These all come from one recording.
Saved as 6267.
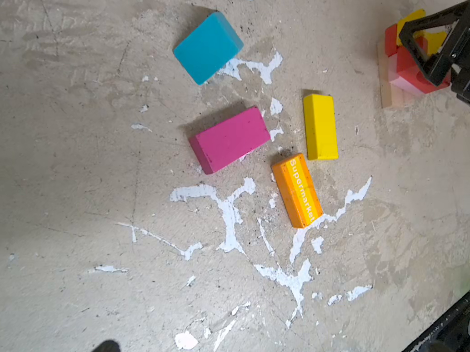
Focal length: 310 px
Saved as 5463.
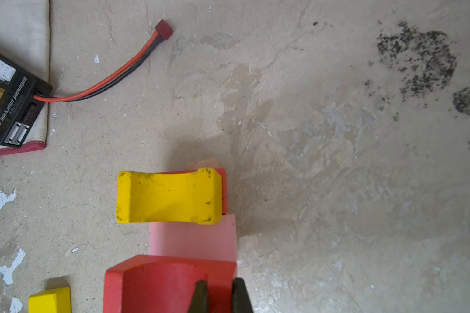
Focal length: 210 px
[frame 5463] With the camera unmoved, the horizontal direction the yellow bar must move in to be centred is right.
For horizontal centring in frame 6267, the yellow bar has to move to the left.
